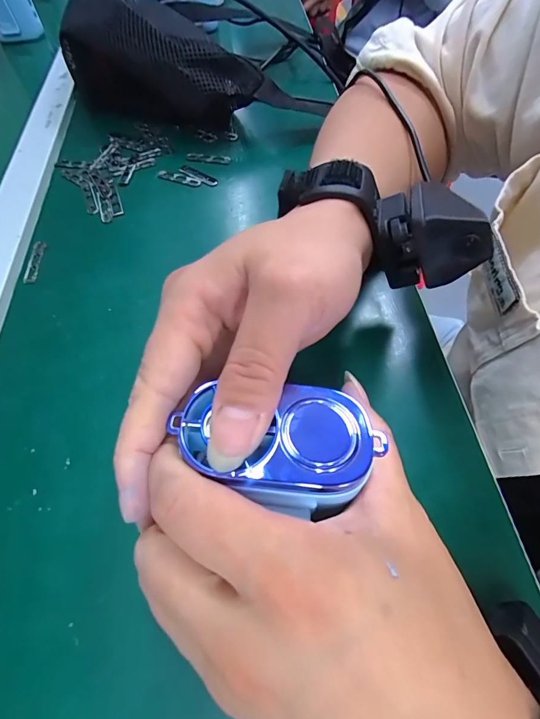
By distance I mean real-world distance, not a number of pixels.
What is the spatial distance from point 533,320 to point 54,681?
26.5 centimetres

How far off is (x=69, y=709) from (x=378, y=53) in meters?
0.40

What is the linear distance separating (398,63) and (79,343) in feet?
0.92

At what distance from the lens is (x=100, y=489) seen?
0.20 metres

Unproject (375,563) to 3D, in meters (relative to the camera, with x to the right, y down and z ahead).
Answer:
(0.029, 0.057, 0.107)

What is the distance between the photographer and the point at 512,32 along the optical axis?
0.19 m

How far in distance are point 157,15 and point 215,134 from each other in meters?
0.19

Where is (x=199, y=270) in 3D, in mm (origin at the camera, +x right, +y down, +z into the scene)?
(-27, -33, 130)

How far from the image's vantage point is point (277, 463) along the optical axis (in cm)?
12.1

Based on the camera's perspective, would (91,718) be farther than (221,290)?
Yes

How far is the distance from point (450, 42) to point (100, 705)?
39.6 cm

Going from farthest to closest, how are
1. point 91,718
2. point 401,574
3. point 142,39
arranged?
point 142,39, point 91,718, point 401,574

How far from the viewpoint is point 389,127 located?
233mm

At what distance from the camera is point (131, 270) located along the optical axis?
0.888ft

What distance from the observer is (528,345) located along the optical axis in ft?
0.56

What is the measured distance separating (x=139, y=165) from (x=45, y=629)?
1.152 feet

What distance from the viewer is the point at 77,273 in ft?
0.88

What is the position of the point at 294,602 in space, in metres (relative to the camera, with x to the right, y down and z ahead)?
(0.005, 0.061, 0.097)

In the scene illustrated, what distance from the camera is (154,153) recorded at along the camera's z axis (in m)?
0.33

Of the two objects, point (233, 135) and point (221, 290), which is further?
point (233, 135)

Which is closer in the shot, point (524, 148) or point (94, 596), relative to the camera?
point (94, 596)

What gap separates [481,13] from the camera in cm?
20.1

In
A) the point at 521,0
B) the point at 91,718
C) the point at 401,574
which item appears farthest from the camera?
the point at 521,0
